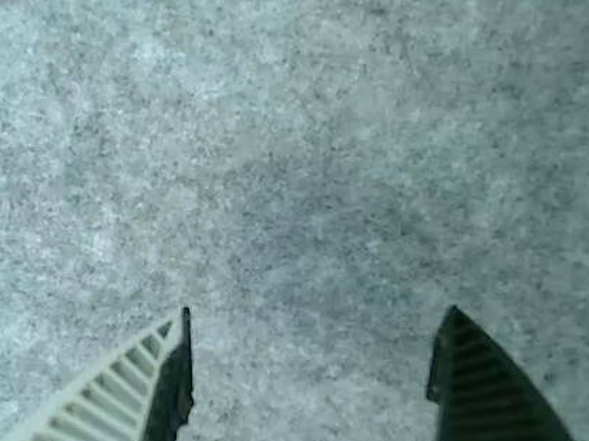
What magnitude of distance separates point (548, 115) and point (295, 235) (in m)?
0.059

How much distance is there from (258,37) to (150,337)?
66 mm

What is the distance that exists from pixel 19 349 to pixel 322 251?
7.5cm

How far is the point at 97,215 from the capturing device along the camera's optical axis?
0.467 feet

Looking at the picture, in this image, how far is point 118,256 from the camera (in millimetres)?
144

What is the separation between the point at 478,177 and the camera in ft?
0.457

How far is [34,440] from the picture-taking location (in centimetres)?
9.2

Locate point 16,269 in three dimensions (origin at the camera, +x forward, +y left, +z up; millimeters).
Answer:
(146, 64, -11)

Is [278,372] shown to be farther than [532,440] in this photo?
Yes

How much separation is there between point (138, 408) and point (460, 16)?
100mm

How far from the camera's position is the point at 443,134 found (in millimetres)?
138

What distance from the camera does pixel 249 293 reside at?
14.5cm

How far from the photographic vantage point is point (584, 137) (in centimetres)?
13.9

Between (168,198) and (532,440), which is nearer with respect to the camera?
(532,440)

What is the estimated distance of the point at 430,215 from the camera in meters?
0.140

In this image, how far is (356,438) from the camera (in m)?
0.152

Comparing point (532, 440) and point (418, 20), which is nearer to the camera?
point (532, 440)

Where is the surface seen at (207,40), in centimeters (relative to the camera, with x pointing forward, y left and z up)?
(13.5, 1.8, 3.8)

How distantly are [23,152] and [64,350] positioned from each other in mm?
47

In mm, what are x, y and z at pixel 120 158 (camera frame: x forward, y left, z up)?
(140, 38, 14)

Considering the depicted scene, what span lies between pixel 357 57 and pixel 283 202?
1.35 inches
